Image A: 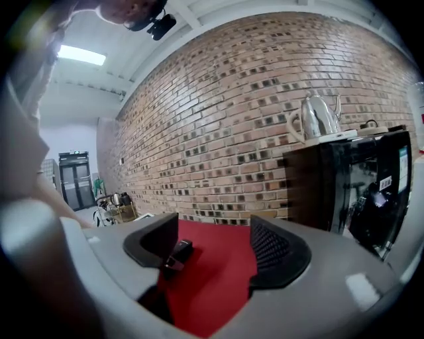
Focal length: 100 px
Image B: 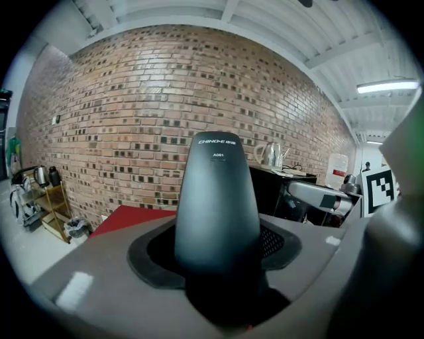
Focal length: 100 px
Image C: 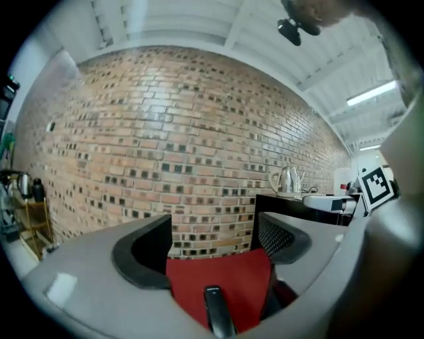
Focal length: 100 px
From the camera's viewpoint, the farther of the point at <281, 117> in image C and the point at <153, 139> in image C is the point at <281, 117> in image C.
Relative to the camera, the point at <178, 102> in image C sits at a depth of 23 inches.
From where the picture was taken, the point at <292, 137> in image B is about 34 inches away.
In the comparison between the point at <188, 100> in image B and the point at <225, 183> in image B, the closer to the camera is the point at <225, 183> in image B.
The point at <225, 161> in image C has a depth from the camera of 25 inches.
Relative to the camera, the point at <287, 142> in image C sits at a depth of 33 inches.
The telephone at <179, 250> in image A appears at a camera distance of 10 inches.
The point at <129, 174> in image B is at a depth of 25 inches.
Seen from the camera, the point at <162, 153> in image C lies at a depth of 22 inches.
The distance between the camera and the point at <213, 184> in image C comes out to 24 inches.
